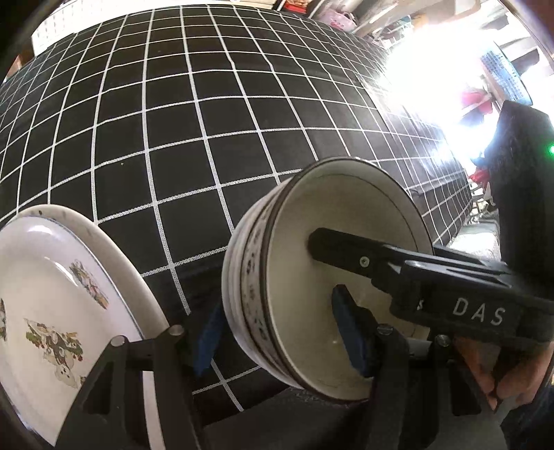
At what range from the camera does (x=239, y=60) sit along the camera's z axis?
215 millimetres

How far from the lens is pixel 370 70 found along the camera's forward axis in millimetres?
411

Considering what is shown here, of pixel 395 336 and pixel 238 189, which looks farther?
pixel 238 189

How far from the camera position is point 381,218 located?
0.151m

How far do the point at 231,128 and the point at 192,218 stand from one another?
9.8 cm

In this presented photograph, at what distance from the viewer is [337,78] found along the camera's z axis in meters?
0.308

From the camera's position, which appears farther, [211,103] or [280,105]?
[280,105]

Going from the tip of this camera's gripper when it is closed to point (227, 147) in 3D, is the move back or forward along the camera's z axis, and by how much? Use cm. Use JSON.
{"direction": "forward", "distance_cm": 4.9}

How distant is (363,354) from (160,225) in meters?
0.153

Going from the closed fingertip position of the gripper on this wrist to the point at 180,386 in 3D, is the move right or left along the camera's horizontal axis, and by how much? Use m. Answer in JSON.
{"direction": "left", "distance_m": 0.032}

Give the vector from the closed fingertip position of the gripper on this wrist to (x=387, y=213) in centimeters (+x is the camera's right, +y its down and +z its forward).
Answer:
(8.3, -5.0, 1.8)

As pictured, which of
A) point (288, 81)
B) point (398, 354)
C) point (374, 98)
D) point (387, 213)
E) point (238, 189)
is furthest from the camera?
point (374, 98)

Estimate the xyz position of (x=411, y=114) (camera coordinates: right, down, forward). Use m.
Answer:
(0.387, -0.348, 0.466)

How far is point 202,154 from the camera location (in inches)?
6.63

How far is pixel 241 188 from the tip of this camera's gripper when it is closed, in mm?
93

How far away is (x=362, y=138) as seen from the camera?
290mm

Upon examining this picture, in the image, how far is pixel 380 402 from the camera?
41mm

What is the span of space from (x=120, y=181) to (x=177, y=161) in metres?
0.052

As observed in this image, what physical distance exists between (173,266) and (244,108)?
172 millimetres

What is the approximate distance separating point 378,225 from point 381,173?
4.3cm

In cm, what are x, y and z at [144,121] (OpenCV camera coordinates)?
(-12.7, -10.4, 14.9)

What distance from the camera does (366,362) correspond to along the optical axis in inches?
2.56

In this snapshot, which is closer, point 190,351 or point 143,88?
point 190,351

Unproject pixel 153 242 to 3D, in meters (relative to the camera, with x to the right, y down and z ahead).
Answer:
(-0.095, 0.007, 0.139)

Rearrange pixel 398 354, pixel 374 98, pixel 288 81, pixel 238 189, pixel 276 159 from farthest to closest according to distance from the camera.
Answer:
1. pixel 374 98
2. pixel 288 81
3. pixel 276 159
4. pixel 238 189
5. pixel 398 354

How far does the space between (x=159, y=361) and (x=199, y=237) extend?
0.108 metres

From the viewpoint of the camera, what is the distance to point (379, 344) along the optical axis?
0.072 metres
